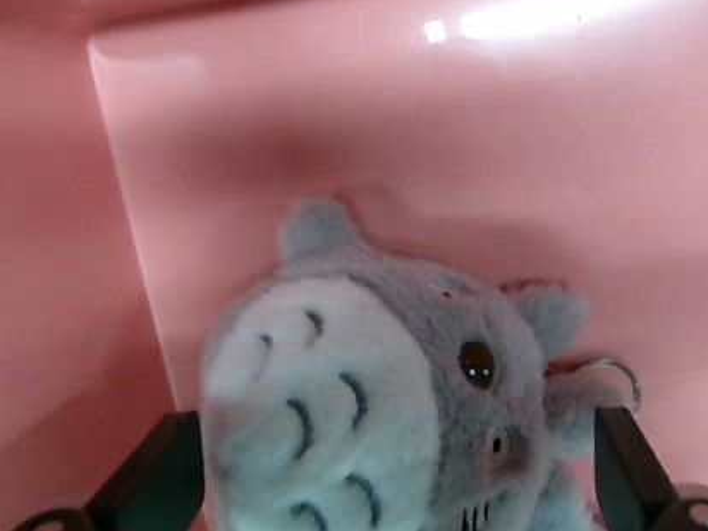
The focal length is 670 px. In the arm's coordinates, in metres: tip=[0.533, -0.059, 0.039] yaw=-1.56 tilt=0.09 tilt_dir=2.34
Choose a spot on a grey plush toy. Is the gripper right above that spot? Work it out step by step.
Grey plush toy: pixel (389, 425)
Going straight down, the gripper lands at: (398, 421)
Error right in the image ~ 0.002 m
Error up in the image ~ 0.015 m
Image right, in the arm's axes = (cos(yaw), sin(yaw)) = (cos(-1.56), sin(-1.56)) = (0.011, -1.000)
Image up, in the arm's axes = (-sin(yaw), cos(yaw)) = (1.000, 0.011)
Move = error right * image right + error up * image up = 0.002 * (0.011, -1.000) + 0.015 * (1.000, 0.011) = (0.015, -0.002) m
Target = tip + move = (0.533, -0.059) + (0.015, -0.002) = (0.548, -0.061) m
Distance to move = sqrt(0.015**2 + (-0.002)**2) = 0.015 m
Lined up (within 0.02 m)? 0.015 < 0.02, so yes
